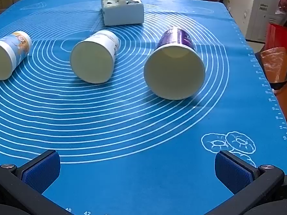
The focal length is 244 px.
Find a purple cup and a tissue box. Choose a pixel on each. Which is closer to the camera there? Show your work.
Purple cup: pixel (175, 71), depth ≈ 30.9 cm
Tissue box: pixel (122, 7), depth ≈ 49.4 cm
Compare the depths: 30.9 < 49.4
Closer: purple cup
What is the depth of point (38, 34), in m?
0.49
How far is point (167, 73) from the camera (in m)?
0.31
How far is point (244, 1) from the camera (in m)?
1.45
